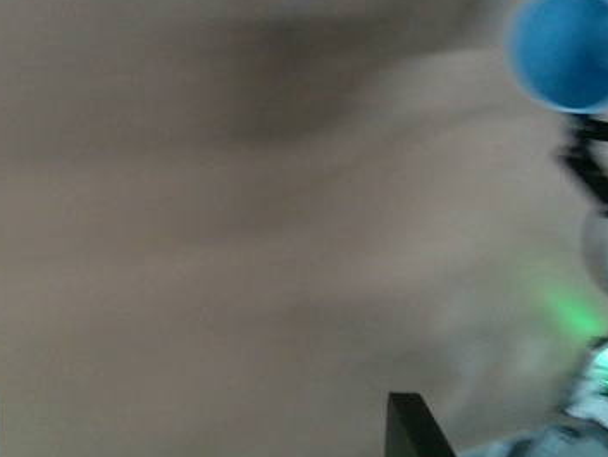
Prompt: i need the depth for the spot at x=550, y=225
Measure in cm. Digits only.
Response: 77.6

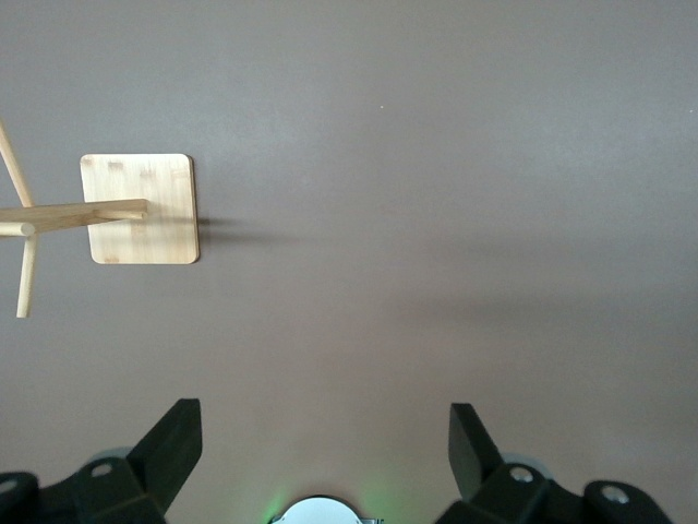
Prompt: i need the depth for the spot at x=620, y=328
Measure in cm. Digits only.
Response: 65.2

